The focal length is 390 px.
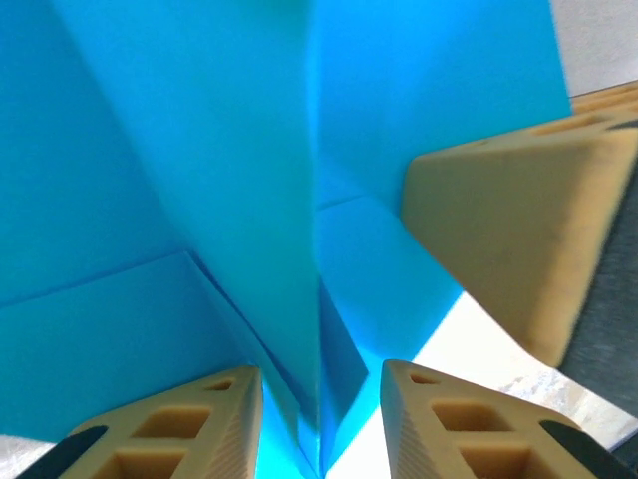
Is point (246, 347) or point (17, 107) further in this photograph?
point (246, 347)

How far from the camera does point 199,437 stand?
6.1 centimetres

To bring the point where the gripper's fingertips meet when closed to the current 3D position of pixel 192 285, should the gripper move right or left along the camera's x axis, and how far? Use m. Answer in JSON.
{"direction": "left", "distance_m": 0.027}

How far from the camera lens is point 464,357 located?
0.487 feet

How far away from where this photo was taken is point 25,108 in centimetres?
6.1

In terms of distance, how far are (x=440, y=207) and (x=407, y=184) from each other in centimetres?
1.5

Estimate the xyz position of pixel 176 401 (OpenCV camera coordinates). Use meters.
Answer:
(-0.026, 0.031, 0.072)

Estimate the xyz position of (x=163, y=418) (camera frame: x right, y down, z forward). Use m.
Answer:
(-0.028, 0.033, 0.071)

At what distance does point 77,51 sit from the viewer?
6.2cm

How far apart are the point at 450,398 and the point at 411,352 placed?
60mm

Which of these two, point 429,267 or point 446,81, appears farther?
point 429,267

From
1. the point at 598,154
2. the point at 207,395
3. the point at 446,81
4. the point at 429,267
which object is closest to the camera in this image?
the point at 598,154

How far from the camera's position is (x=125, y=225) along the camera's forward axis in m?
0.074

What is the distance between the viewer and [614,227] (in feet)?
0.162

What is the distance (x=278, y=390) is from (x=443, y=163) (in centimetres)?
6.5

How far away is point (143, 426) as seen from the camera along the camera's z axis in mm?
66

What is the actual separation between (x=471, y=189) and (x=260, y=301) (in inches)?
1.83

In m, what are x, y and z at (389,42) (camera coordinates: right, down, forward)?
(0.016, -0.043, 0.085)

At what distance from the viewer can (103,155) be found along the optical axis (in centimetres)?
6.9

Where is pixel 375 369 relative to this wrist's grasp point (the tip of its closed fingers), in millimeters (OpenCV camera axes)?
(18, 8, 30)

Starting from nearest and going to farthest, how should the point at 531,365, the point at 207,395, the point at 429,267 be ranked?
1. the point at 207,395
2. the point at 429,267
3. the point at 531,365

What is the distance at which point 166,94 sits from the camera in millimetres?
63

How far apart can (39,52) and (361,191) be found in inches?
2.67

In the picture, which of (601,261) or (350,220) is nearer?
(601,261)

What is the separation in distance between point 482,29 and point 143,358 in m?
0.110

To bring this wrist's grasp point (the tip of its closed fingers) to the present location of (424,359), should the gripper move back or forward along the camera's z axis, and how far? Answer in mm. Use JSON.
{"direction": "forward", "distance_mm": 44}

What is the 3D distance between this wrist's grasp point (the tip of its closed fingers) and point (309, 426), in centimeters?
1.5
